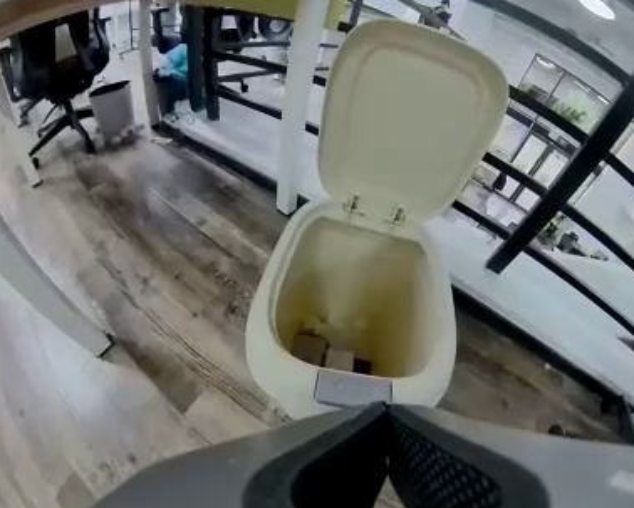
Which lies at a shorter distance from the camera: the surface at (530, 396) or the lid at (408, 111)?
The nearer one is the lid at (408, 111).
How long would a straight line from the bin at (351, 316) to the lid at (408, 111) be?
It comes to 439 millimeters.
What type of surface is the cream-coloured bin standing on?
A wood-look plank floor.
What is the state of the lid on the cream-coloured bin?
It is open.
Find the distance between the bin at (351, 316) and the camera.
Around 566 millimeters.
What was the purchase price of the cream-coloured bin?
The price of the bin cannot be determined from the photo.
